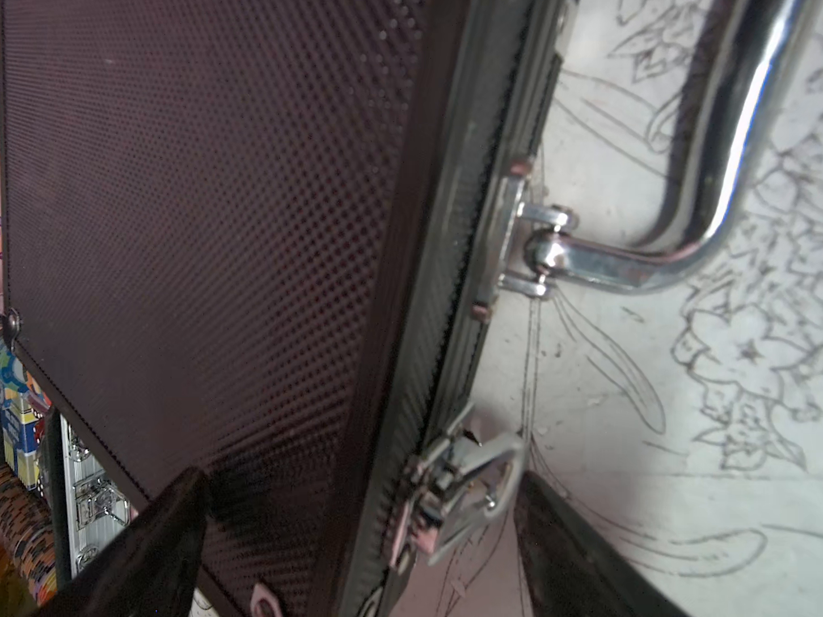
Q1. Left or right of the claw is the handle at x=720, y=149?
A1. right

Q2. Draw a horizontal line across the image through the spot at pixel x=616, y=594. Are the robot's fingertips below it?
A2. no

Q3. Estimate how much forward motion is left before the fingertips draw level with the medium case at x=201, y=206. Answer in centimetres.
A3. 2.5 cm

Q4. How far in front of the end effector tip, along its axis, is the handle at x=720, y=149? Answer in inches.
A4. 0.8 in

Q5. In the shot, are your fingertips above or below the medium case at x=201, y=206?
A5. below

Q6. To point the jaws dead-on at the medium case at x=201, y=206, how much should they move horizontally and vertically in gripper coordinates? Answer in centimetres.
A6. left: 3.8 cm; up: 6.1 cm

